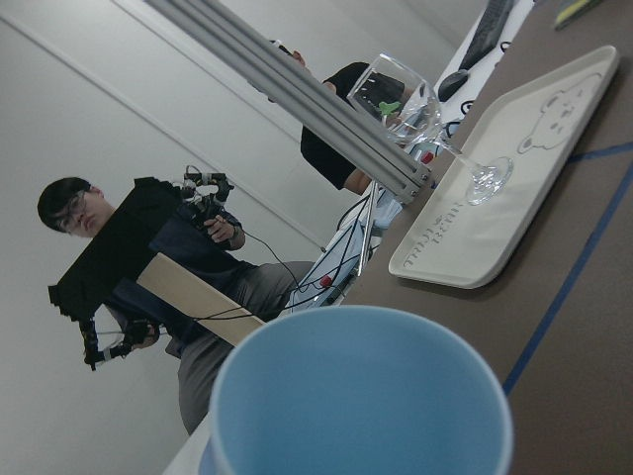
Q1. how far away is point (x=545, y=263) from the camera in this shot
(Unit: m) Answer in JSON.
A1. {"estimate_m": 0.39}

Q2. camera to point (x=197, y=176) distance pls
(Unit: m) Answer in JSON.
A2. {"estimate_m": 1.32}

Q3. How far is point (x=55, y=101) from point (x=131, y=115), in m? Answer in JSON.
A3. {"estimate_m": 0.36}

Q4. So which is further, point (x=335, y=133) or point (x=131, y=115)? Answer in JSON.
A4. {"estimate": "point (x=131, y=115)"}

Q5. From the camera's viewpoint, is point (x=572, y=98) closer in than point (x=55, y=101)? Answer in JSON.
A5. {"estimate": true}

